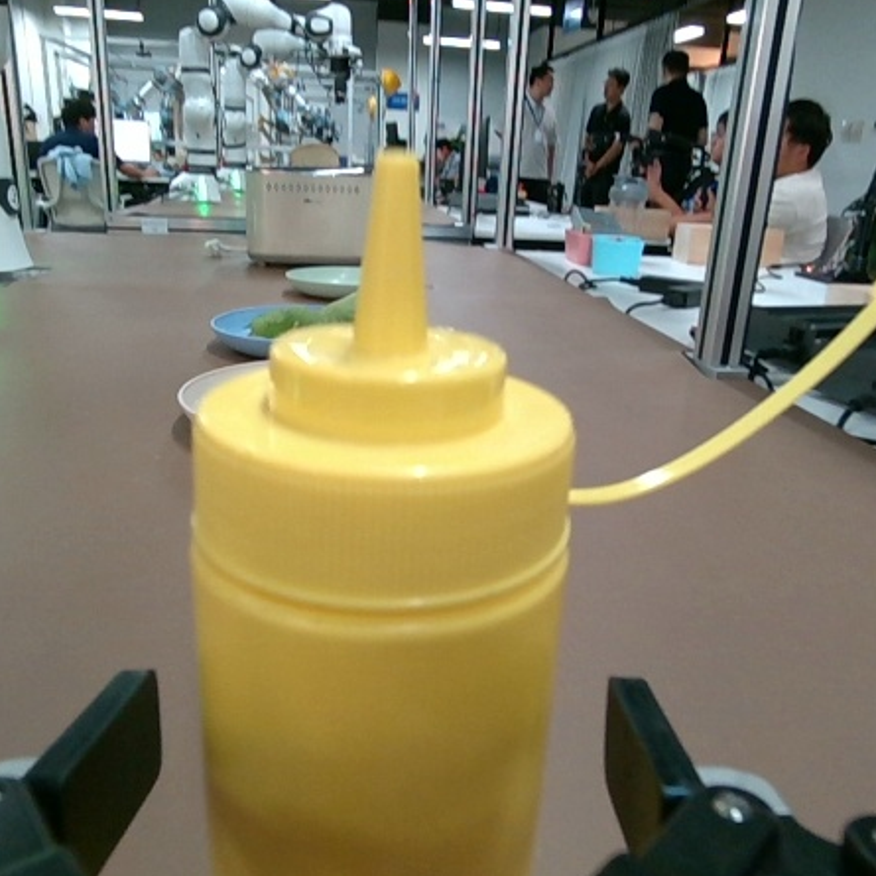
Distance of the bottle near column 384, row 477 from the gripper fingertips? 75 mm
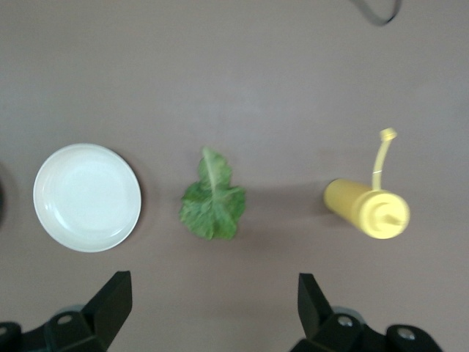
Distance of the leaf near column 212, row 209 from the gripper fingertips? 351 mm
